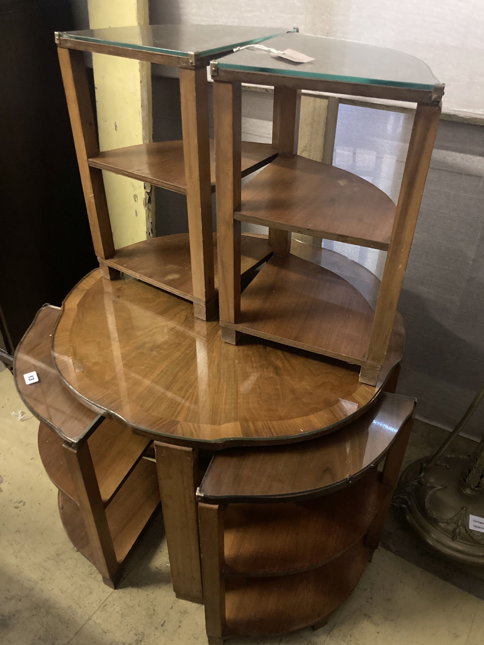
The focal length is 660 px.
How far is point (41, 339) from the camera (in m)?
1.474
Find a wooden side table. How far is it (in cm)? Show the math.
Pixel: (202, 388)
Edges: (55, 367), (372, 405)
Apparent size = √((372 - 55)² + (405 - 367)²) = 319 px
Physical size ≈ 62.2 cm
Distance = focal length × physical size / apparent size = 660 × 62.2 / 319 = 128.7 cm
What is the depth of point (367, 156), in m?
1.611
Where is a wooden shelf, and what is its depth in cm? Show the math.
Pixel: (307, 460)
Edges: (199, 498), (413, 409)
Apparent size = √((413 - 199)² + (498 - 409)²) = 232 px
Physical size ≈ 41.2 cm
Distance = focal length × physical size / apparent size = 660 × 41.2 / 232 = 117.2 cm
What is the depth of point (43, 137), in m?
1.807
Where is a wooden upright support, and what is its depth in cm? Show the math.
Pixel: (402, 236)
Edges: (369, 383), (429, 106)
Apparent size = √((429 - 369)² + (383 - 106)²) = 283 px
Physical size ≈ 44.9 cm
Distance = focal length × physical size / apparent size = 660 × 44.9 / 283 = 104.7 cm
